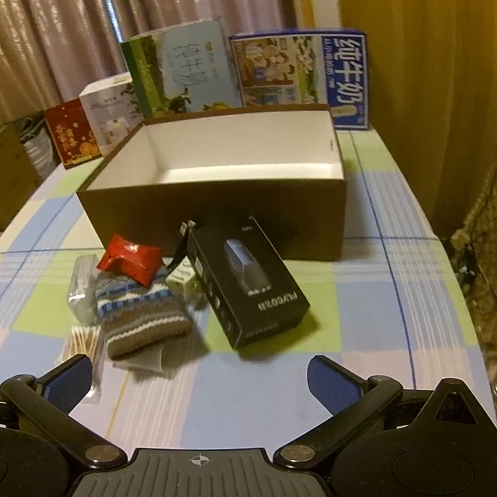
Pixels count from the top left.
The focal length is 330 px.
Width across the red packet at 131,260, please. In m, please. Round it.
Approximately 0.04 metres.
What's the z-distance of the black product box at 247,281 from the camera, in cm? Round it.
Approximately 32 centimetres.
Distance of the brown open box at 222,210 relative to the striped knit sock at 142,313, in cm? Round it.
Approximately 15 centimetres.
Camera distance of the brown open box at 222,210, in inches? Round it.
Approximately 15 inches.
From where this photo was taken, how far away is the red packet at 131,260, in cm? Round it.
Approximately 37 centimetres.
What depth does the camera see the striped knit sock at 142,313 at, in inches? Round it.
Approximately 13 inches.
